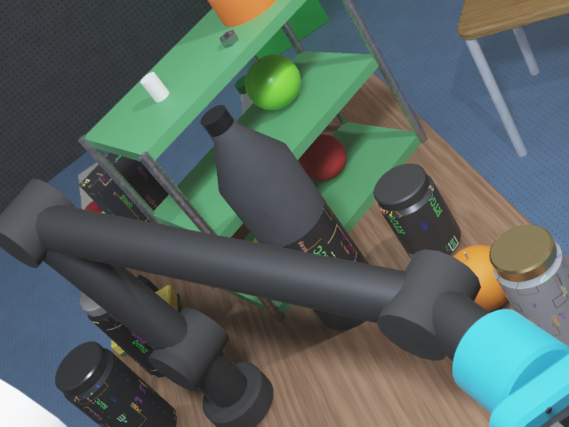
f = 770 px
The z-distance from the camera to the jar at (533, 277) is 26.8 inches.
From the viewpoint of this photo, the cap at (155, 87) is 35.1 inches away.
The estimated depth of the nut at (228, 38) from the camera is 35.4 inches.
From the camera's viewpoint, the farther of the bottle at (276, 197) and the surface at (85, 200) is the surface at (85, 200).
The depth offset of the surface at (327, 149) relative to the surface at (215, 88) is 8.4 inches.
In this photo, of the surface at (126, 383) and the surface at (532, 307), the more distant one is the surface at (126, 383).
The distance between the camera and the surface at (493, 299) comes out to 31.3 inches.
